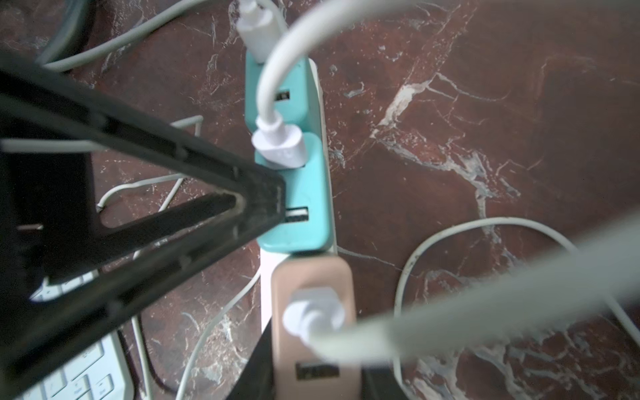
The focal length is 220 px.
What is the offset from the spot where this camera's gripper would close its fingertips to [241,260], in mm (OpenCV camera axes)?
(-49, -11, 55)

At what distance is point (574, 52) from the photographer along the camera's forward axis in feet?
0.46

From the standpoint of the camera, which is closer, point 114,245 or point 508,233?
point 114,245

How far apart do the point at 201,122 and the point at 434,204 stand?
0.18m

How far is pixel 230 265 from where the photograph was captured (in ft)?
0.49

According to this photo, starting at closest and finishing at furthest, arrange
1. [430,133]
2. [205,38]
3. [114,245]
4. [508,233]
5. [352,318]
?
[352,318]
[114,245]
[508,233]
[430,133]
[205,38]

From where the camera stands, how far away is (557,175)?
5.01 inches

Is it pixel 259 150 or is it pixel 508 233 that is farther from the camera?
pixel 508 233

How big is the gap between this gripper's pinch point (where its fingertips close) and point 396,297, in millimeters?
57

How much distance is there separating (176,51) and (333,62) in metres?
0.15

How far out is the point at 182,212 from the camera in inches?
3.82

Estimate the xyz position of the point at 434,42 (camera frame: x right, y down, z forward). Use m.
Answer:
(0.085, -0.102, 0.159)

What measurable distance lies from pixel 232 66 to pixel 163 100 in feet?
0.22

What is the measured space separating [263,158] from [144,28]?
0.25 metres

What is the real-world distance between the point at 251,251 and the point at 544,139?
190 millimetres

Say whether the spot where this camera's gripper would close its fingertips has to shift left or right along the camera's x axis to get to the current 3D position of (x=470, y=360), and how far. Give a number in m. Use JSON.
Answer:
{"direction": "right", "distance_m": 0.080}

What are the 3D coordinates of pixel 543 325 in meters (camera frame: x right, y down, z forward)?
(0.116, 0.061, 0.114)

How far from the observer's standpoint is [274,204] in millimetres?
75

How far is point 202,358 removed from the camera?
0.14 metres

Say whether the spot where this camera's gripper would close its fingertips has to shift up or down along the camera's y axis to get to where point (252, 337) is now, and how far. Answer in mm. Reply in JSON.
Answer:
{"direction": "down", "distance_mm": 30}

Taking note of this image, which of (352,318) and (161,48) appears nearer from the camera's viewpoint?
(352,318)

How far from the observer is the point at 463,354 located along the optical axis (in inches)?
4.62

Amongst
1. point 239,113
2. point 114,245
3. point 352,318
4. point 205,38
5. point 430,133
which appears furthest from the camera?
point 205,38

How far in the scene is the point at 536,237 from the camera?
0.403ft

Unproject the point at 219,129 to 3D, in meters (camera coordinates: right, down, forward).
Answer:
(-0.074, -0.049, 0.176)

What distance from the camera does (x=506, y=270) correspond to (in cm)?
12.2

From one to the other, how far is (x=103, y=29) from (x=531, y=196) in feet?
1.28
